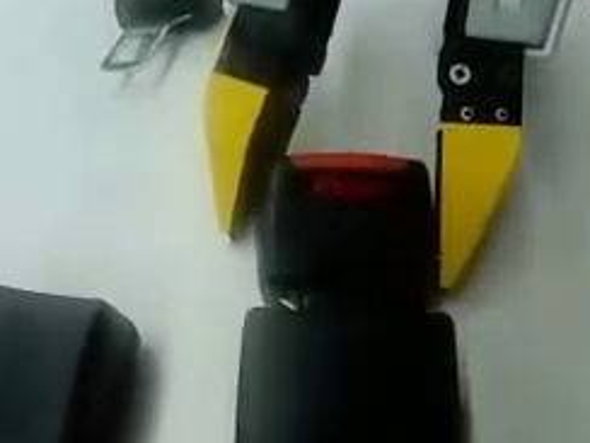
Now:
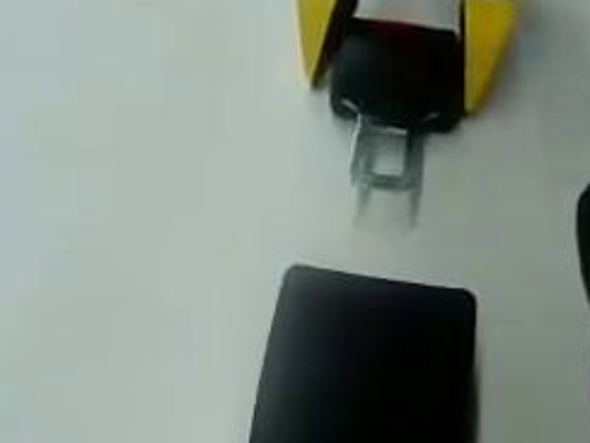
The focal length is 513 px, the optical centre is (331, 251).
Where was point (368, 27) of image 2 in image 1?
moved
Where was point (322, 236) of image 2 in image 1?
[42, 234]
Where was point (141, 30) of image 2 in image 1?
out of view
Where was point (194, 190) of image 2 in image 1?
out of view
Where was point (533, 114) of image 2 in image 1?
hidden
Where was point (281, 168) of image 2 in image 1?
[24, 174]
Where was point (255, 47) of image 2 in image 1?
[35, 58]
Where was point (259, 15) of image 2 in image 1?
[49, 25]
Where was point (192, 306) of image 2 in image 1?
out of view
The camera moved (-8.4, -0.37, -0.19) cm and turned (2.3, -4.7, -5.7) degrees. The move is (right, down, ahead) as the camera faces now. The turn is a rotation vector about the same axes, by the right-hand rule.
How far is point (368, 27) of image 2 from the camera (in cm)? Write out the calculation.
Match in image 1: it moved, so can't triangulate
Estimated depth ~ 19.9 cm
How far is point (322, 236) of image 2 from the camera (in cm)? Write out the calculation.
Match in image 1: (42, 234)
Lens distortion: too large to triangulate
Estimated depth ~ 16.9 cm
